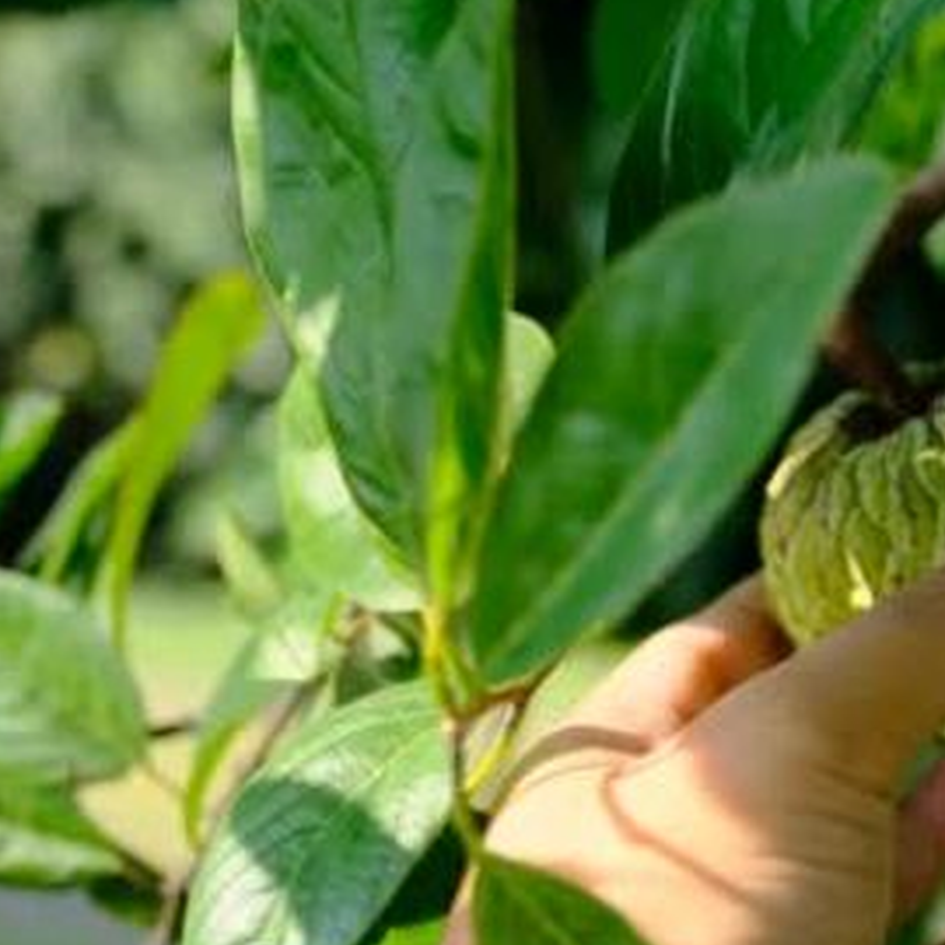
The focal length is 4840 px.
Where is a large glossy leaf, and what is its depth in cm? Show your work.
Position in the image: (666, 404)
Edge pixels: (484, 670), (841, 159)
Size in the image = sqrt((841 - 484)^2 + (670 - 159)^2) = 623 px
Actual size ≈ 8.8 cm
Distance = focal length * actual size / size in the image = 4840 * 8.8 / 623 = 68.4 cm
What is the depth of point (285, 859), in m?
0.81
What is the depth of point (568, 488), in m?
0.70
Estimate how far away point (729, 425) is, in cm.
67.7
